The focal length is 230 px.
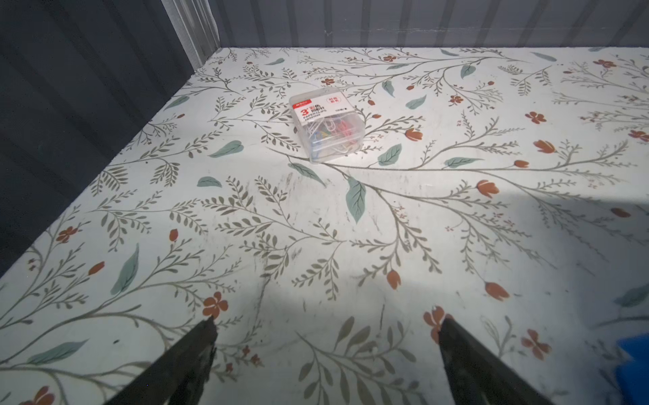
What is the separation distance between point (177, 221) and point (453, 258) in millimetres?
194

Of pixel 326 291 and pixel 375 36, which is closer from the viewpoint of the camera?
pixel 326 291

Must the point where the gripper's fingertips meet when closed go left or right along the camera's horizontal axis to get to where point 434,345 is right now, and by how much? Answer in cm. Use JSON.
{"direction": "right", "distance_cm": 5.7}

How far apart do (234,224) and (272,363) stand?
0.089 m

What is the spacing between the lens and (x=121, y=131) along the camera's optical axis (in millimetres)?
280

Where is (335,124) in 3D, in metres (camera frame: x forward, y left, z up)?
(0.186, -0.008, 0.060)

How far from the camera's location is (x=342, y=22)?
0.347m

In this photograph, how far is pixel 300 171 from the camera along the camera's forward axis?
19.2cm

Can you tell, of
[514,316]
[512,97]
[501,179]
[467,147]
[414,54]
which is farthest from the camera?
[414,54]

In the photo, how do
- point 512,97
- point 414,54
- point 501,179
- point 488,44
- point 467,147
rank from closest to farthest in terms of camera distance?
1. point 501,179
2. point 467,147
3. point 512,97
4. point 414,54
5. point 488,44

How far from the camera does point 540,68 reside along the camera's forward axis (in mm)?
260

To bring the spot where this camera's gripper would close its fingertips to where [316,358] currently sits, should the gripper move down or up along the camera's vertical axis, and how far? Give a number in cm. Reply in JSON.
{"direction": "down", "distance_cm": 2.4}

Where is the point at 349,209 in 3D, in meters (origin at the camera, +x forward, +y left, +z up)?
(0.168, -0.018, -0.004)

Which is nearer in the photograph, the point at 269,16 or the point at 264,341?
the point at 264,341

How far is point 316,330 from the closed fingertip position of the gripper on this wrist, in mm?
34

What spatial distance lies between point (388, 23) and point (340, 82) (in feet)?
0.501

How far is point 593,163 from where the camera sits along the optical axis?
0.582ft

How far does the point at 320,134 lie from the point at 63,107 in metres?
0.262

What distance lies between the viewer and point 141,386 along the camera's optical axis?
6.3 centimetres

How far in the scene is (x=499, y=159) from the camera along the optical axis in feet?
0.611

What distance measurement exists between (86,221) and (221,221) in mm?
109

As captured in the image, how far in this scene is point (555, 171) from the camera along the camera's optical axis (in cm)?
17.5

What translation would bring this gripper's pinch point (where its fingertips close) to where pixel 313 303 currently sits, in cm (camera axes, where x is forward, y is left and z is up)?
(3.9, 0.6, -0.4)

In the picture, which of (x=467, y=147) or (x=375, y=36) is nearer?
(x=467, y=147)

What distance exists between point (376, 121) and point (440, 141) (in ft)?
0.202

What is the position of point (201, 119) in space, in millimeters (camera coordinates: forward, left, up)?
(246, 133, 84)

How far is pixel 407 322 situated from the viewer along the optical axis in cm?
12.4
